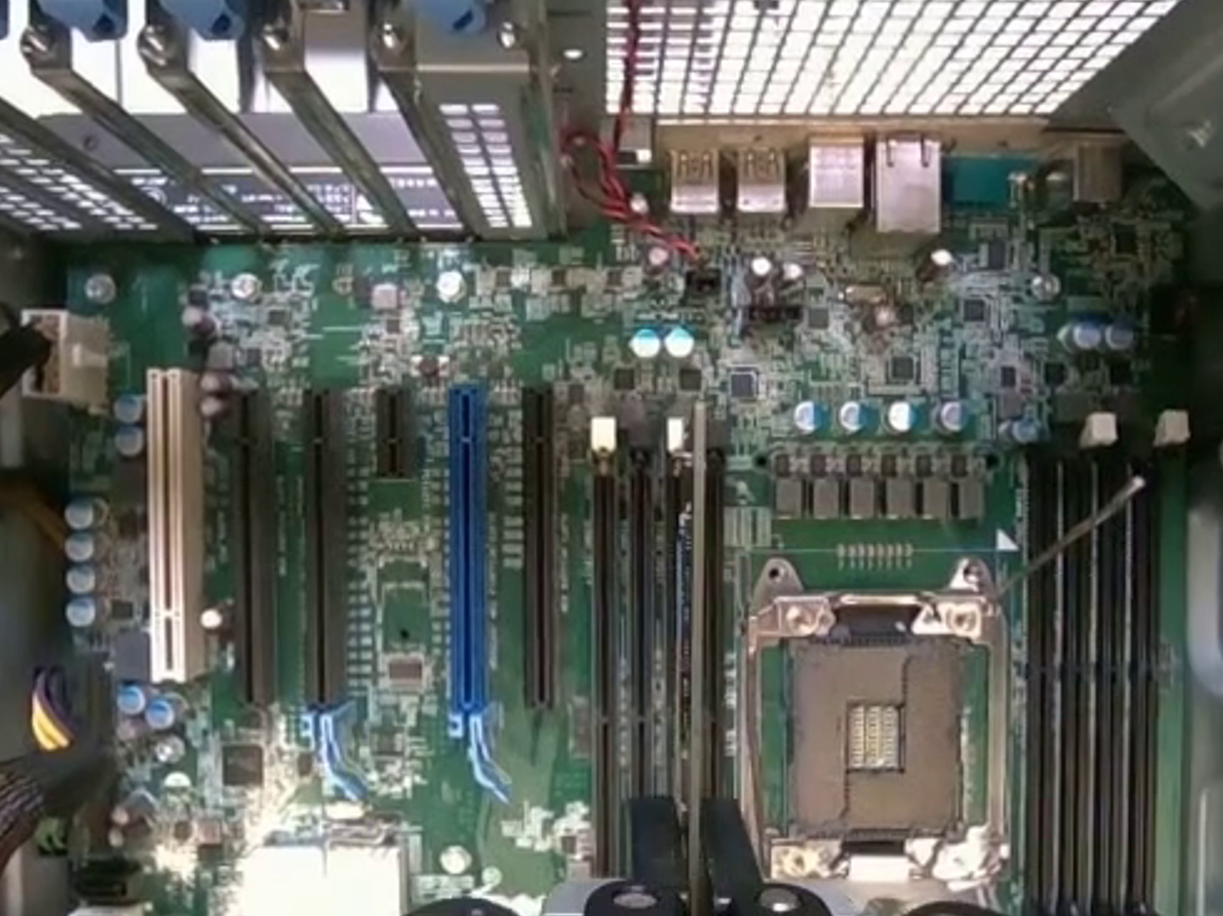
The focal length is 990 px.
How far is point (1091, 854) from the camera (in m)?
0.29
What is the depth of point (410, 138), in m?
0.20
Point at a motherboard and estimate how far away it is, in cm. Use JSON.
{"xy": [475, 545], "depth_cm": 27.7}
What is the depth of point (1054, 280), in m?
0.28
